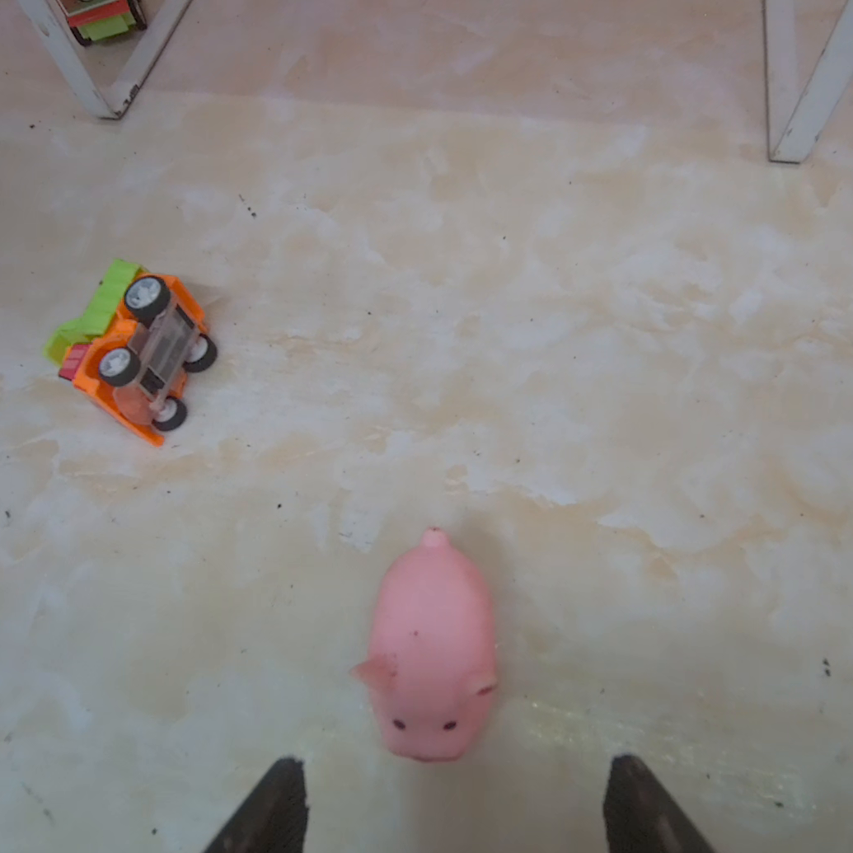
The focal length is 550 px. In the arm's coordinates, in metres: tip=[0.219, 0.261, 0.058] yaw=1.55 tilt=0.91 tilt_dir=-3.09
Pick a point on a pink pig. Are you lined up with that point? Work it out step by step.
Pink pig: pixel (426, 671)
Spot straight below the gripper: (465, 774)
Offset right in the image ≈ -0.006 m
Offset up in the image ≈ 0.021 m
Image right, in the arm's axes = (cos(yaw), sin(yaw)) = (cos(1.55), sin(1.55)) = (0.021, 1.000)
Image up, in the arm's axes = (-sin(yaw), cos(yaw)) = (-1.000, 0.021)
Move = offset right × image right + offset up × image up = -0.006 × (0.021, 1.000) + 0.021 × (-1.000, 0.021) = (-0.021, -0.006) m
Target = tip + move = (0.219, 0.261) + (-0.021, -0.006) = (0.198, 0.255) m
Length of the move = √((-0.021)² + (-0.006)²) = 0.022 m
Lined up (within 0.02 m)? 0.022 ≥ 0.02, so no
